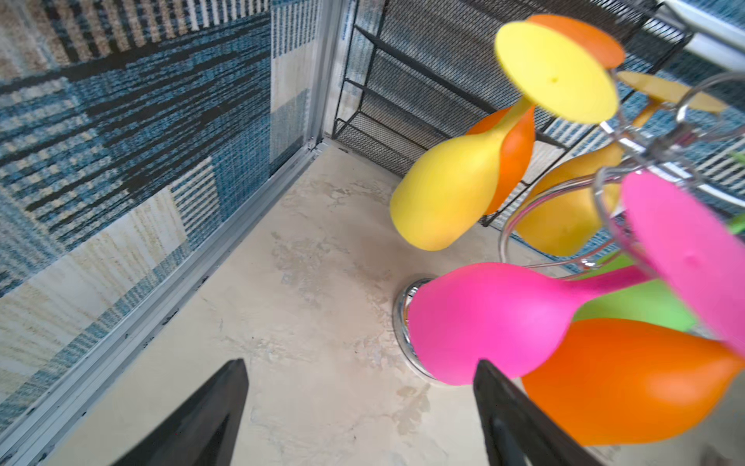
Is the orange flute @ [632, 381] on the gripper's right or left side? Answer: Right
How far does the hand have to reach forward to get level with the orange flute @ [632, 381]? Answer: 4.5 centimeters
